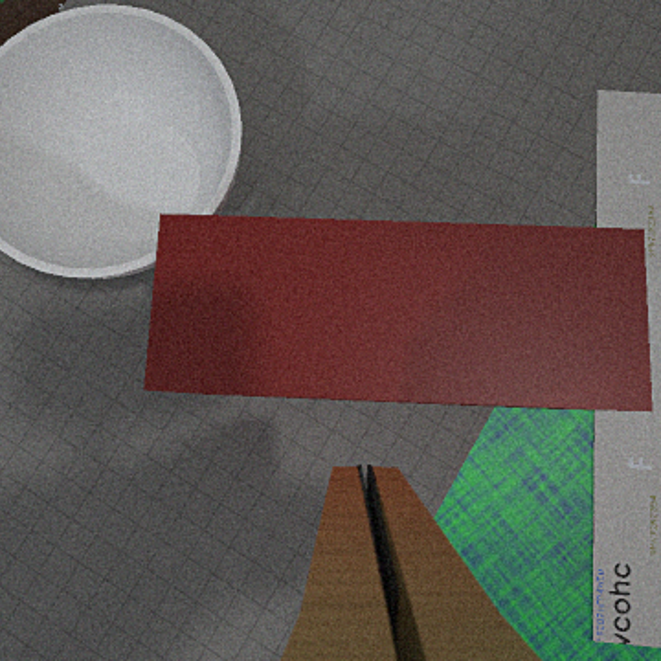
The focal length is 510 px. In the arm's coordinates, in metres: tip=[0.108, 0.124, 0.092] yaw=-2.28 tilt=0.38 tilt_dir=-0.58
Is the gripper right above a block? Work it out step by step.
Block: pixel (401, 313)
Spot straight below the gripper: (353, 457)
Offset right in the picture ≈ 0.010 m
Offset up in the picture ≈ 0.043 m
Picture right, in the arm's axes = (cos(yaw), sin(yaw)) = (cos(-2.28), sin(-2.28)) = (-0.651, -0.759)
Picture up, in the arm's axes = (-sin(yaw), cos(yaw)) = (0.759, -0.651)
Move = offset right * picture right + offset up * picture up = 0.010 * (-0.651, -0.759) + 0.043 * (0.759, -0.651) = (0.026, -0.036) m
Goal = tip + move = (0.108, 0.124) + (0.026, -0.036) = (0.134, 0.088) m
Distance to move = sqrt(0.026^2 + (-0.036)^2) = 0.044 m
Lined up (within 0.02 m)? 0.044 >= 0.02, so no
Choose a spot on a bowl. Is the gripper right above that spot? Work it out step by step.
Bowl: pixel (96, 140)
Spot straight below the gripper: (353, 457)
Offset right in the picture ≈ -0.104 m
Offset up in the picture ≈ 0.124 m
Picture right, in the arm's axes = (cos(yaw), sin(yaw)) = (cos(-2.28), sin(-2.28)) = (-0.651, -0.759)
Picture up, in the arm's axes = (-sin(yaw), cos(yaw)) = (0.759, -0.651)
Move = offset right * picture right + offset up * picture up = -0.104 * (-0.651, -0.759) + 0.124 * (0.759, -0.651) = (0.162, -0.002) m
Goal = tip + move = (0.108, 0.124) + (0.162, -0.002) = (0.270, 0.122) m
Distance to move = sqrt(0.162^2 + (-0.002)^2) = 0.162 m
Lined up (within 0.02 m)? 0.162 >= 0.02, so no
